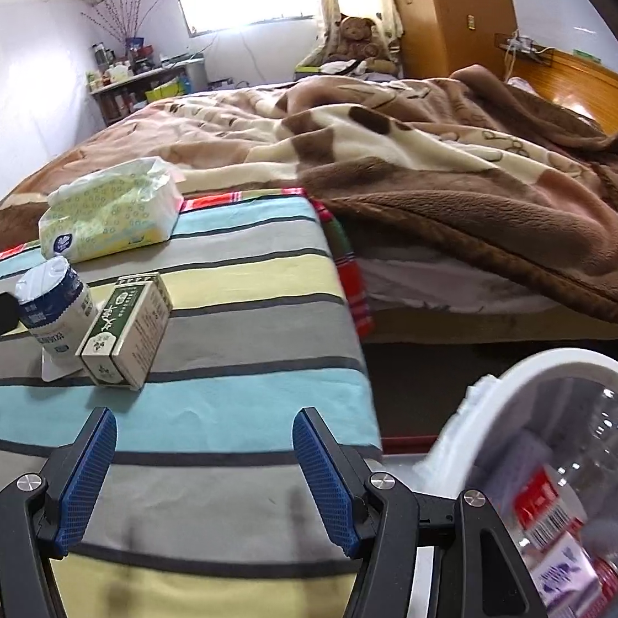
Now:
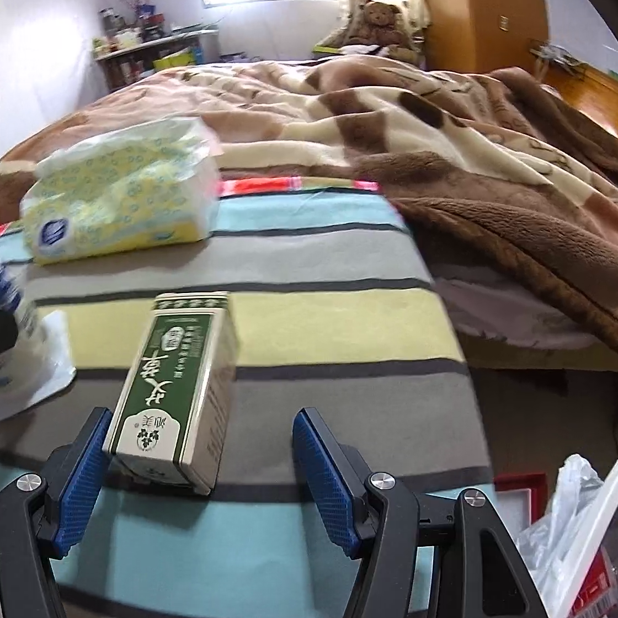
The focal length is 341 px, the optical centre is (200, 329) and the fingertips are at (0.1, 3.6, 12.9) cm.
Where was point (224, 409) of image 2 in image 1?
[148, 334]
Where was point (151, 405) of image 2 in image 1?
[104, 331]
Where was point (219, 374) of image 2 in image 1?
[145, 316]
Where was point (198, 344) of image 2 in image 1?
[134, 299]
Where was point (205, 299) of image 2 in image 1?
[144, 276]
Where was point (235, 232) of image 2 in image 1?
[188, 234]
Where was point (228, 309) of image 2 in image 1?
[156, 280]
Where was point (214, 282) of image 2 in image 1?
[168, 266]
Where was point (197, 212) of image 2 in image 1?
[158, 222]
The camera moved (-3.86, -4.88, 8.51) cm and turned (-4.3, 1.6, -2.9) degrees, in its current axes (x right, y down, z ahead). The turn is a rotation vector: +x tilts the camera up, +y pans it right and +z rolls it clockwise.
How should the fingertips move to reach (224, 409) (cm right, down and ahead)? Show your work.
Match in image 1: (148, 334)
Lens distortion: small
Without the rotation = (148, 334) rotated by (4.3, -1.6, 2.9) degrees = (139, 305)
Disparity in y = 305 - 409 = -104 px
Pixels from centre = 305 - 329 = -24 px
Depth = (focal length * move down - pixels from centre * move ahead) / disparity = (341 * (-4.88) - (-24) * 8.51) / (-104) = (-1664.08 - (-204.24)) / (-104) = -1459.84 / (-104) = 14.0 cm
Right of the camera = (x - centre x) * depth / focal length = (224 - 200) * 14.0 / 341 = 1.0 cm
Down from the camera = (y - centre y) * depth / focal length = (409 - 329) * 14.0 / 341 = 3.3 cm
From the fingertips = (right, down, depth) - fingertips = (1.0, 3.3, 14.0) - (0.1, 3.6, 12.9) = (0.9, -0.3, 1.1) cm
If I closed now, would that point be between the fingertips? maybe
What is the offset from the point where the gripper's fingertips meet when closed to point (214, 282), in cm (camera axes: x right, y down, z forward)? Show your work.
Match in image 1: (168, 266)
Lens distortion: small
Without the rotation = (168, 266) rotated by (4.3, -1.6, 2.9) degrees = (162, 237)
Disparity in x = 162 - 214 = -52 px
Pixels from centre = 162 - 200 = -38 px
Depth = (focal length * move right - pixels from centre * move ahead) / disparity = (341 * (-3.86) - (-38) * 8.51) / (-52) = (-1316.26 - (-323.38)) / (-52) = -992.88 / (-52) = 19.1 cm
Right of the camera = (x - centre x) * depth / focal length = (214 - 200) * 19.1 / 341 = 0.8 cm
Down from the camera = (y - centre y) * depth / focal length = (282 - 329) * 19.1 / 341 = -2.6 cm
From the fingertips = (right, down, depth) - fingertips = (0.8, -2.6, 19.1) - (0.1, 3.6, 12.9) = (0.7, -6.2, 6.2) cm
If I closed now, would that point be between the fingertips? no
